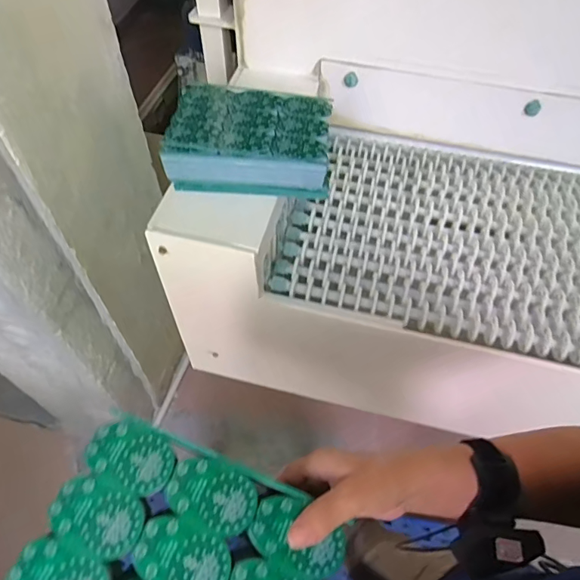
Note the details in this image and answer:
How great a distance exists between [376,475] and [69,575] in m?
0.231

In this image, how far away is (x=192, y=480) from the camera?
1.128 ft

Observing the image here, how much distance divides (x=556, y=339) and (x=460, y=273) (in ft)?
0.515

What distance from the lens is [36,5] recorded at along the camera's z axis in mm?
634

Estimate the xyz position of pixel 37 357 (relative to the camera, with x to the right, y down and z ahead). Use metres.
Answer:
(-0.565, 0.151, 0.997)

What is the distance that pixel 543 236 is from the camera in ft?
2.383

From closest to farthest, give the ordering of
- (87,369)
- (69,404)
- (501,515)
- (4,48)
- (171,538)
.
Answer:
(171,538) < (501,515) < (4,48) < (87,369) < (69,404)

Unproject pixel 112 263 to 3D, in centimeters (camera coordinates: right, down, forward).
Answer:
(-41.7, -6.1, 104.9)

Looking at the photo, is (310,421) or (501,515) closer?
(501,515)

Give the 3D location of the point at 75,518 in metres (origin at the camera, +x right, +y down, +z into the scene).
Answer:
(-0.157, 0.167, 0.326)

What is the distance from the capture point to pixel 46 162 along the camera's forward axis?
2.301 feet

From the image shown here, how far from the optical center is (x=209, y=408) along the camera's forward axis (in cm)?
145.0

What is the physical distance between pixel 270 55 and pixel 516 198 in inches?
19.33

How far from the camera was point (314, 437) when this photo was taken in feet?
4.748

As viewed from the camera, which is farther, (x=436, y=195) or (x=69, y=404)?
(x=69, y=404)

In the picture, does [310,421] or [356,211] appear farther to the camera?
[310,421]

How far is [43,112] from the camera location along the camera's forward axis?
26.87 inches

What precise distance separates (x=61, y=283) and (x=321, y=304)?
518 millimetres

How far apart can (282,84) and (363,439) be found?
3.535 ft

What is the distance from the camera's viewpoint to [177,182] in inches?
24.24

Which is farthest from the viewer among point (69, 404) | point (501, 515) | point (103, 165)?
point (69, 404)

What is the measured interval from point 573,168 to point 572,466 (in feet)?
2.072

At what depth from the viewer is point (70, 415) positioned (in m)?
1.345
